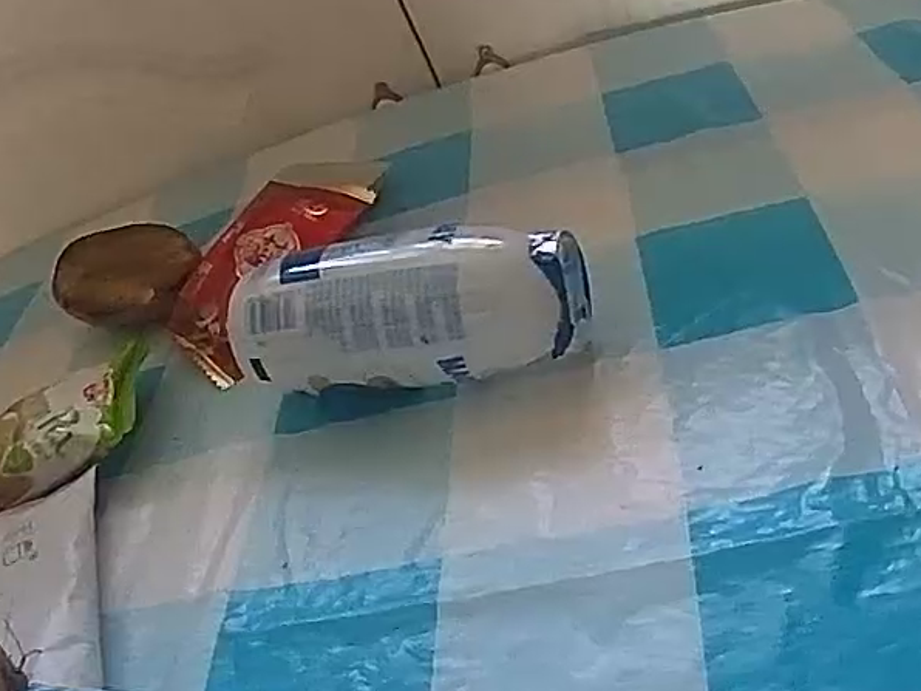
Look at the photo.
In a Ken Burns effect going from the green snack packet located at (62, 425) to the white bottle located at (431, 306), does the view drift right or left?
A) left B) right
B

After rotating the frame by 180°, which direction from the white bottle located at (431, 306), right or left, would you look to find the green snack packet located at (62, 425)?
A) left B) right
B

